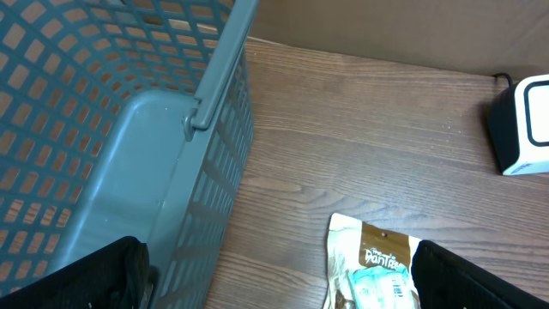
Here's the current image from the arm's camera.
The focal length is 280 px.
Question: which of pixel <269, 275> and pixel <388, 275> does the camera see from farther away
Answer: pixel <269, 275>

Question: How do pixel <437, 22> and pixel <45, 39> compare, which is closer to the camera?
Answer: pixel <45, 39>

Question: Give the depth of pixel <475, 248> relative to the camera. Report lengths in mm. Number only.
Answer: 386

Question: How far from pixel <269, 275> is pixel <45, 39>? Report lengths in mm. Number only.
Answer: 397

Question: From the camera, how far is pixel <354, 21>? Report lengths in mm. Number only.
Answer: 438

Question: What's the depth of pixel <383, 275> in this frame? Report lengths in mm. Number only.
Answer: 346

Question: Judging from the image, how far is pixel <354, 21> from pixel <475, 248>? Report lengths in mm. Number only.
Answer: 379

